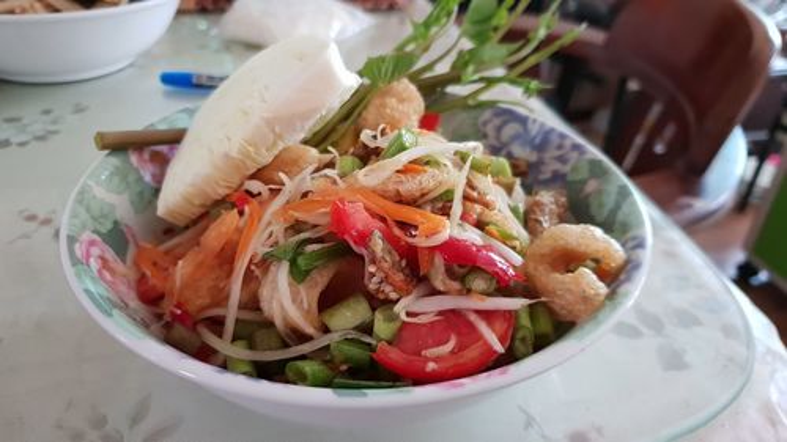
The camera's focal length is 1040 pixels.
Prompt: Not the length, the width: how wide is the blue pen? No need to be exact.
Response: Probably around 9 millimeters.

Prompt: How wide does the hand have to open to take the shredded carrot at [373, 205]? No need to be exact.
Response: Roughly 6 millimeters.

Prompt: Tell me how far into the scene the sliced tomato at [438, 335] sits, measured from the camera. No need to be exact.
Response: Estimated at 360 millimeters.

